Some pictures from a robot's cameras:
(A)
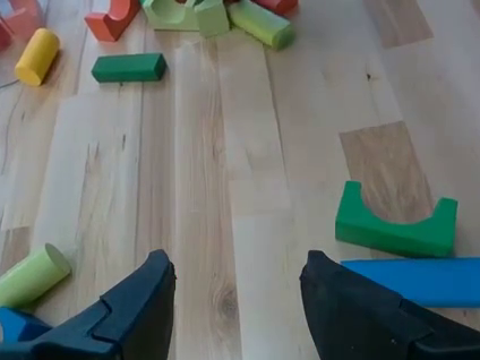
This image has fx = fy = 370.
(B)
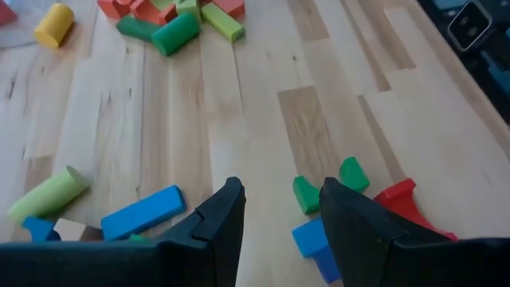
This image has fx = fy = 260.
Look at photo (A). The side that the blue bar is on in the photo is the right.
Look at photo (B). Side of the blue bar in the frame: left.
